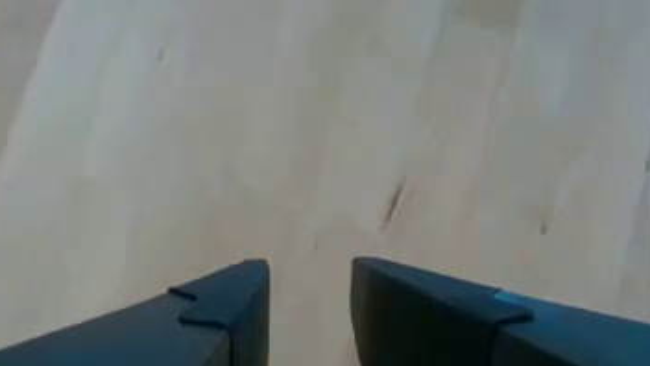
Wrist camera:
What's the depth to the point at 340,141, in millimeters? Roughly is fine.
368
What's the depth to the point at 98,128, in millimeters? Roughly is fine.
350
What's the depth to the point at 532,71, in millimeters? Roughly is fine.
392
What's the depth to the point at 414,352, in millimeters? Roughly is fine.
82
